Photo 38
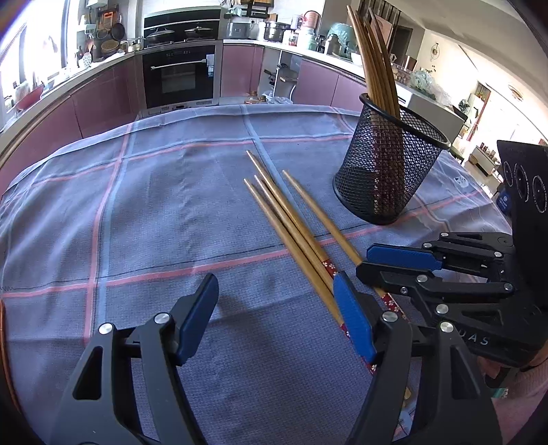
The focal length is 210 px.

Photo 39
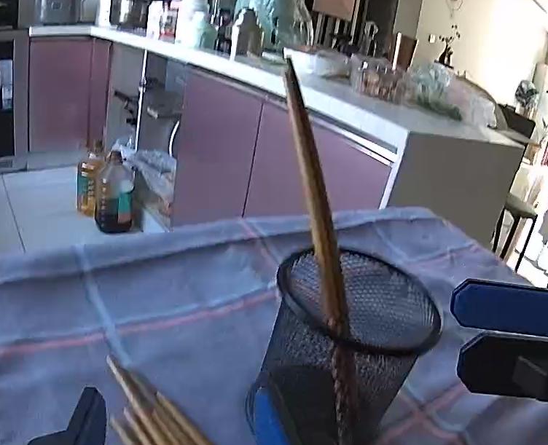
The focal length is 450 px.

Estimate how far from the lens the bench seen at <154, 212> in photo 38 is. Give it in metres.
The bench seen at <154, 212> in photo 38 sits 0.151 m from the camera.
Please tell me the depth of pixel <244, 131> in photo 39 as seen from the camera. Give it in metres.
The z-distance from the camera to pixel <244, 131> in photo 39 is 1.182 m.
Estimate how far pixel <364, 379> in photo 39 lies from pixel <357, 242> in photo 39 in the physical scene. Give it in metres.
Straight-line distance, pixel <357, 242> in photo 39 to pixel <364, 379> in photo 39: 0.295 m.
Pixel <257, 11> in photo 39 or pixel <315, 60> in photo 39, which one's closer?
Of pixel <315, 60> in photo 39 and pixel <257, 11> in photo 39, nearest the camera position is pixel <315, 60> in photo 39.
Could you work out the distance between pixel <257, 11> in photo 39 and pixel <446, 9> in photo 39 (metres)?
In the real scene, pixel <257, 11> in photo 39 and pixel <446, 9> in photo 39 are separated by 3.739 m, point to point.
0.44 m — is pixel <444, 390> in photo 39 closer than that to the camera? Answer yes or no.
yes
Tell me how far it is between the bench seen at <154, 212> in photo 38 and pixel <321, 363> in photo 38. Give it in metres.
In the real scene, the bench seen at <154, 212> in photo 38 and pixel <321, 363> in photo 38 are separated by 0.163 m, point to point.
